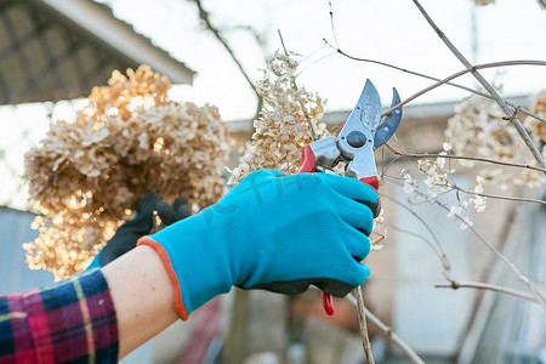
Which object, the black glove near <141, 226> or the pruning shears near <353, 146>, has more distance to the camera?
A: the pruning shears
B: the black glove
B
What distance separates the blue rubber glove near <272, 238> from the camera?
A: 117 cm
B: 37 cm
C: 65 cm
C
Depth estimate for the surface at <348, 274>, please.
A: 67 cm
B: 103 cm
A
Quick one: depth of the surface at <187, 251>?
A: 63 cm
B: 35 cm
A
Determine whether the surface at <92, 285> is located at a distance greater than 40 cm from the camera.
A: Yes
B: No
A
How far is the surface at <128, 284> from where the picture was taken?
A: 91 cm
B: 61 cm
B
